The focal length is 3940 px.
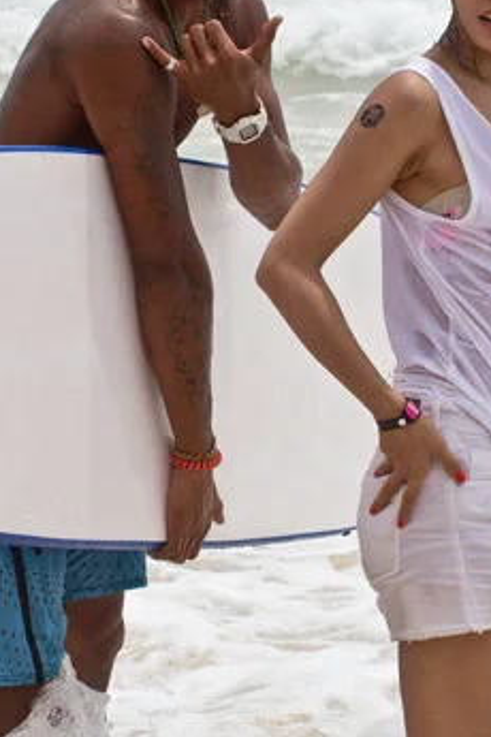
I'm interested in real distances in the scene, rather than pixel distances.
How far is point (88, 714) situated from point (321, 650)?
2.17m

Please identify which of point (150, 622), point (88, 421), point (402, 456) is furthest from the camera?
point (150, 622)

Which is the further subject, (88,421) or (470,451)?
(88,421)

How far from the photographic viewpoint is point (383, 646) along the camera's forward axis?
838 centimetres

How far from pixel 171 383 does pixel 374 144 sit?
0.96 metres

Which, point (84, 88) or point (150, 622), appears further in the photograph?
point (150, 622)

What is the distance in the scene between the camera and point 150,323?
579 cm

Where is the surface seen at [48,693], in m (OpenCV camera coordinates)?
(-0.30, 0.50, 6.05)

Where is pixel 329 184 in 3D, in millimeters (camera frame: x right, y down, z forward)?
(106, -232, 4973)

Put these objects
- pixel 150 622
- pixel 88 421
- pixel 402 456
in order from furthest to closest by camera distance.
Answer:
1. pixel 150 622
2. pixel 88 421
3. pixel 402 456

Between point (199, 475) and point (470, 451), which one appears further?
point (199, 475)

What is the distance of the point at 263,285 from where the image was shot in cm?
502

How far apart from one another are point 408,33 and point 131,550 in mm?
16626

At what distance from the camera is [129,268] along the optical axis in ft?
19.3

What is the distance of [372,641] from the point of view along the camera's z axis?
27.6 feet

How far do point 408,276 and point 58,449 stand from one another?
36.0 inches

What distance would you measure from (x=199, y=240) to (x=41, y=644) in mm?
710

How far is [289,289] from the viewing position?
4964 millimetres

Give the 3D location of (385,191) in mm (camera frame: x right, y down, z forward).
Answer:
(178, -226, 5020)

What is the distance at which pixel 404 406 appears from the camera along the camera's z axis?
4.99m

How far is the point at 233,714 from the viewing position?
765 centimetres

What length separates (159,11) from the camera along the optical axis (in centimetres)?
572

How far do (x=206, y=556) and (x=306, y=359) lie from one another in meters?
2.78
